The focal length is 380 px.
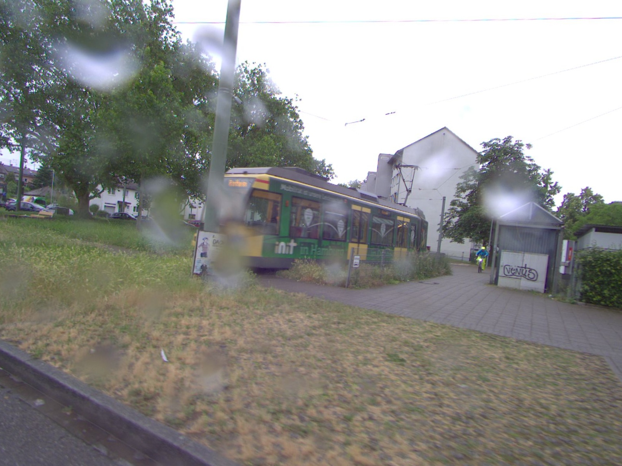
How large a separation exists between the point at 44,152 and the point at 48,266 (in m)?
31.6

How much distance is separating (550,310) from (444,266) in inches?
428

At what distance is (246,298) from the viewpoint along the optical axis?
277 inches

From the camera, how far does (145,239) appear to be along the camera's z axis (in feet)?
52.4

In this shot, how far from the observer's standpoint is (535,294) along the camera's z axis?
1318 centimetres

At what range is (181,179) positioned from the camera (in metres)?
37.0

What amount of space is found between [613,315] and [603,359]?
17.5 ft

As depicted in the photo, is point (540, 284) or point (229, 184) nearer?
point (229, 184)

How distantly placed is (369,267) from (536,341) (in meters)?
6.13

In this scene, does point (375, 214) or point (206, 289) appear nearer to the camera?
point (206, 289)

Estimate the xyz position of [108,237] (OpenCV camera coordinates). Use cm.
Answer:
(-890, 18, 1686)

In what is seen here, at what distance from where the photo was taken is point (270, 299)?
7430 millimetres

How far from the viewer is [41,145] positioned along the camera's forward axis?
32.4 m

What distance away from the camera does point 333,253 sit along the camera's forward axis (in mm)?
14250

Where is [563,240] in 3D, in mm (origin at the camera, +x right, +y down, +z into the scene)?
(9165, 276, 13975)

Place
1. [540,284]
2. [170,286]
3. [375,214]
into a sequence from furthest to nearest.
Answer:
[375,214] → [540,284] → [170,286]

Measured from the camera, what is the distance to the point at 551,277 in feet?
46.7

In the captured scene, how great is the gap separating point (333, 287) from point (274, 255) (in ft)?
7.38

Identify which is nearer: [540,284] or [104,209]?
[540,284]

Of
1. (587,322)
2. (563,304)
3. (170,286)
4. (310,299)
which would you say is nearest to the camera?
(170,286)

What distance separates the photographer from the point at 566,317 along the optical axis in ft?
30.4

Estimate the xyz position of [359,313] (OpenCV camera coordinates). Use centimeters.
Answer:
(90, 146, 713)

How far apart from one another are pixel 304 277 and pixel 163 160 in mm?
15546
